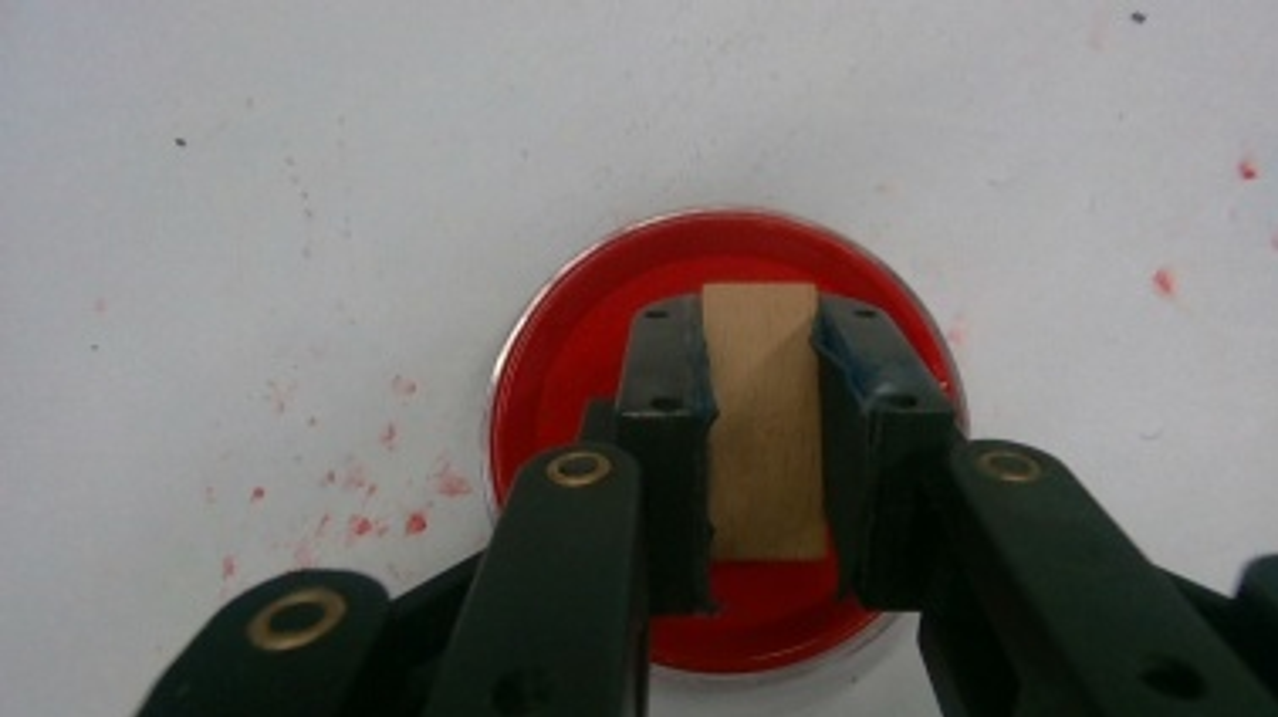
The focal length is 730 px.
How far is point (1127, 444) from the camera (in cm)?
13.0
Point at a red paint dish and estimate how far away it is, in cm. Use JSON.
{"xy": [782, 620], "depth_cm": 11.3}
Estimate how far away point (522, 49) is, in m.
0.15
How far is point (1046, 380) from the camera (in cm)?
13.2
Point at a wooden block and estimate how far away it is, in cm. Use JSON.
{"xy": [762, 448], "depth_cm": 9.9}
